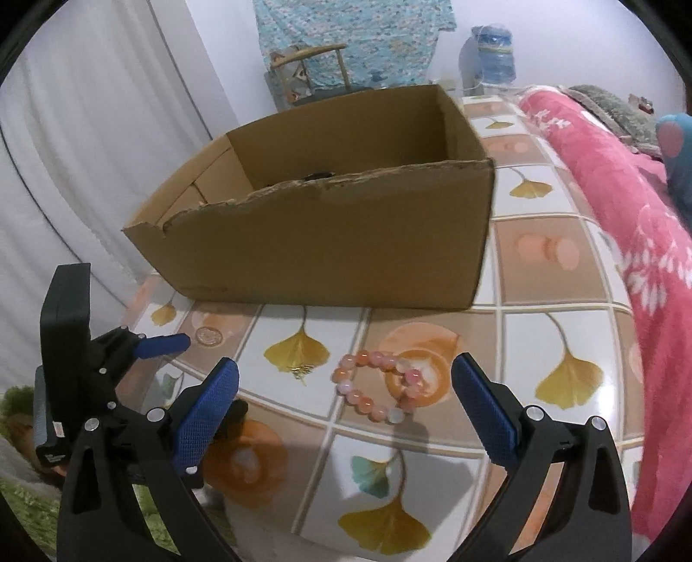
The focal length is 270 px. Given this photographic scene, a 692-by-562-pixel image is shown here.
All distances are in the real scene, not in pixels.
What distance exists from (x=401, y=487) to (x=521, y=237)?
21.1 cm

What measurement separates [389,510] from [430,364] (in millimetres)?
96

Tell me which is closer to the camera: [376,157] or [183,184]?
[183,184]

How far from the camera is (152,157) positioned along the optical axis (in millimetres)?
1025

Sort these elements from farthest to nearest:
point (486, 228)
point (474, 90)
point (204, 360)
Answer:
1. point (474, 90)
2. point (204, 360)
3. point (486, 228)

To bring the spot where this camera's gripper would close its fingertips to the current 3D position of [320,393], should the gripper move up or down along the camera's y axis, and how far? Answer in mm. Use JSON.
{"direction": "down", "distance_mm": 35}

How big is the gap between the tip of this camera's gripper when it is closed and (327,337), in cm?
6.6

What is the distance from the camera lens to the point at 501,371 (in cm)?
14.0

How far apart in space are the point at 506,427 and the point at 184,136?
1.781 metres

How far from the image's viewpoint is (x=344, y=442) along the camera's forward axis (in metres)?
0.142

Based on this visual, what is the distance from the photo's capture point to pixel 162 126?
1029 mm

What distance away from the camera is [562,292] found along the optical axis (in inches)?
5.78

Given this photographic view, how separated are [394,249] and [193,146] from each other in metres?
1.695

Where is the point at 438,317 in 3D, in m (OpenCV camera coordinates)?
(0.067, 0.022, 0.180)

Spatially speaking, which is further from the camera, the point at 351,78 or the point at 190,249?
the point at 351,78

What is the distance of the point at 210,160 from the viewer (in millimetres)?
293

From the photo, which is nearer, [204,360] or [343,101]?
[204,360]

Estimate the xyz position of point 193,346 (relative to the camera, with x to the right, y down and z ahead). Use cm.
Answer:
(-14.4, 5.7, 22.3)

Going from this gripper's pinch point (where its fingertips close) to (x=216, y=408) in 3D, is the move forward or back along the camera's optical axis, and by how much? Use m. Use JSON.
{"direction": "back", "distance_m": 0.045}

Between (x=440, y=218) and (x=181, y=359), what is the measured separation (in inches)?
9.75

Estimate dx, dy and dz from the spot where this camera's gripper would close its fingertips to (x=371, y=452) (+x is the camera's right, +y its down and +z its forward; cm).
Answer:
(1.6, 6.1, 0.5)

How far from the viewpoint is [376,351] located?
17.4cm

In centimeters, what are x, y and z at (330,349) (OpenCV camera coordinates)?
(-0.9, 4.5, 18.7)

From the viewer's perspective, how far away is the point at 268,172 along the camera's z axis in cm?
35.9

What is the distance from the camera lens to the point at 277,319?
0.217 m

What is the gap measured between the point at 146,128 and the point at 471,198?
160.8cm

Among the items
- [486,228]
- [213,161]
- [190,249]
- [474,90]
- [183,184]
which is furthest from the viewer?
[474,90]
